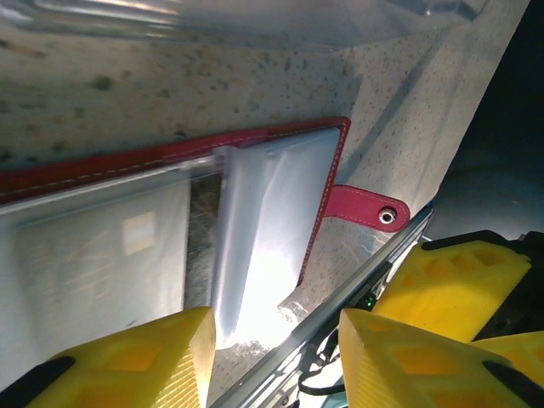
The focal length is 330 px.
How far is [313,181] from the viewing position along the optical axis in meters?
0.14

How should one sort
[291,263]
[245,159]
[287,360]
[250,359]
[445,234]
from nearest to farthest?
[245,159], [291,263], [250,359], [287,360], [445,234]

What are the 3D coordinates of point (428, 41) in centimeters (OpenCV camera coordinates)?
(9.7, -10.1, 20.3)

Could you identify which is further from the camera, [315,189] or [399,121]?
[399,121]

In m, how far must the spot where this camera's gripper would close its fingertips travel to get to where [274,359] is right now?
0.19

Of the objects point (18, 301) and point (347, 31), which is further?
point (347, 31)

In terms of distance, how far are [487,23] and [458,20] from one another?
0.333 feet

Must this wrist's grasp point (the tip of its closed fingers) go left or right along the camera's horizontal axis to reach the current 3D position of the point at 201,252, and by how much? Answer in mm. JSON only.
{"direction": "left", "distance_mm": 23}

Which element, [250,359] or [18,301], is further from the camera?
[250,359]

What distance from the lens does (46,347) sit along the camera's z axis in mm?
75

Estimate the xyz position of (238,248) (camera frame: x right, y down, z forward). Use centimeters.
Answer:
(-1.2, 1.6, 12.0)

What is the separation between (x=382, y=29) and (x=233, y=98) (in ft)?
0.31

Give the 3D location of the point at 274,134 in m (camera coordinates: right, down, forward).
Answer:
(0.001, -0.024, 0.117)

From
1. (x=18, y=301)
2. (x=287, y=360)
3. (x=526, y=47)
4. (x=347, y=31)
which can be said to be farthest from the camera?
(x=526, y=47)

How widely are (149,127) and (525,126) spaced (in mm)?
594

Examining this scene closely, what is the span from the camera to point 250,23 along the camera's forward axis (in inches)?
3.58

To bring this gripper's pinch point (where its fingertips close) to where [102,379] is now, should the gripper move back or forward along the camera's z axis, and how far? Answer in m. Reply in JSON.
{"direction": "back", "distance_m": 0.036}

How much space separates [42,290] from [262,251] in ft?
0.27

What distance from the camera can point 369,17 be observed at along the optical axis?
13.7 centimetres

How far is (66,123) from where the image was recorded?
0.218 feet

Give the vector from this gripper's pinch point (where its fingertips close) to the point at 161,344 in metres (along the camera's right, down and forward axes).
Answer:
(-0.024, -0.005, -0.024)

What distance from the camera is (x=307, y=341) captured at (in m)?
0.31

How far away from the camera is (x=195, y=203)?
9.3cm

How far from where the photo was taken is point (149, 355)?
0.07 meters

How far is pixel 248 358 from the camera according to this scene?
0.696 ft

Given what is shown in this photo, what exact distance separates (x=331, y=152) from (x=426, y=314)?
3.03 inches

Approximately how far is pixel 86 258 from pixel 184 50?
0.176ft
